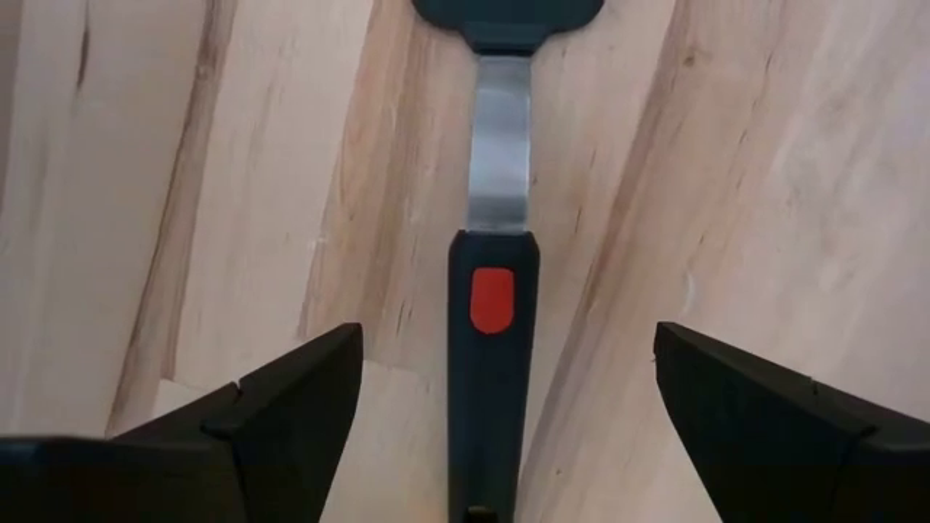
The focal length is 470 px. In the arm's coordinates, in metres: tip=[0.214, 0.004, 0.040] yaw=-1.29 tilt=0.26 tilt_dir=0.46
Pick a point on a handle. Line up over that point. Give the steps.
Handle: at (491, 259)
Going straight down, the gripper lands at: (509, 325)
Error right in the picture: about -0.005 m
Error up in the picture: about 0.019 m
Picture right, in the arm's axes = (cos(yaw), sin(yaw)) = (cos(-1.29), sin(-1.29)) = (0.277, -0.961)
Picture up, in the arm's axes = (-sin(yaw), cos(yaw)) = (0.961, 0.277)
Move = error right * picture right + error up * picture up = -0.005 * (0.277, -0.961) + 0.019 * (0.961, 0.277) = (0.017, 0.010) m
New position = tip + move = (0.214, 0.004) + (0.017, 0.010) = (0.231, 0.014) m
Length of the move = sqrt(0.017^2 + 0.010^2) = 0.01972 m
Already lined up (within 0.02 m)? 0.01972 < 0.02, so yes
